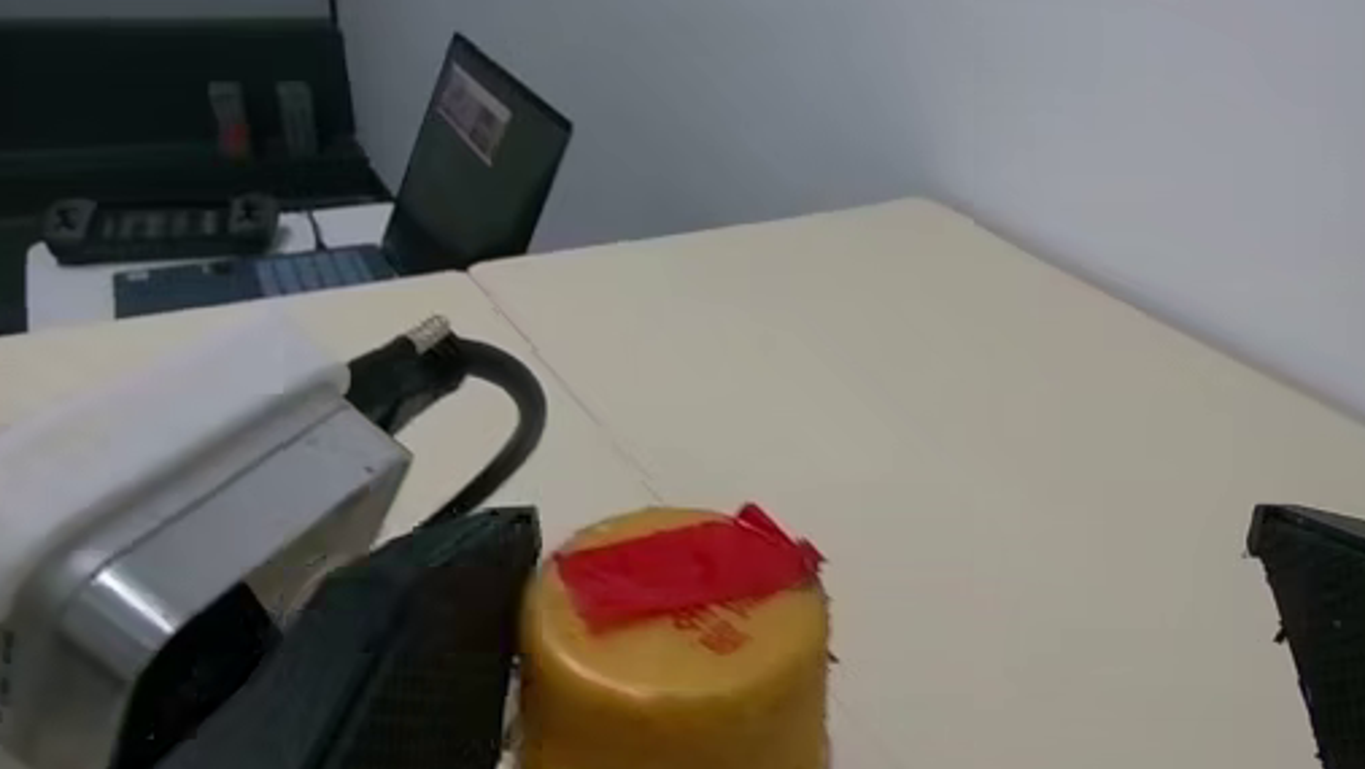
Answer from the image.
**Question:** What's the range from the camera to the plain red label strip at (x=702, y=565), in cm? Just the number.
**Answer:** 9.5

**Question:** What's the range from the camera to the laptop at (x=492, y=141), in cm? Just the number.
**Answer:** 89.0

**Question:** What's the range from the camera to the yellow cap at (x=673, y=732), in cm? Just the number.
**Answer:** 8.4

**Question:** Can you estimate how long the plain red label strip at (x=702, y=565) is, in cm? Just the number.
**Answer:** 2.2

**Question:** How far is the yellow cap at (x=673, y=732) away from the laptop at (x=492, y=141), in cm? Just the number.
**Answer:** 88.9

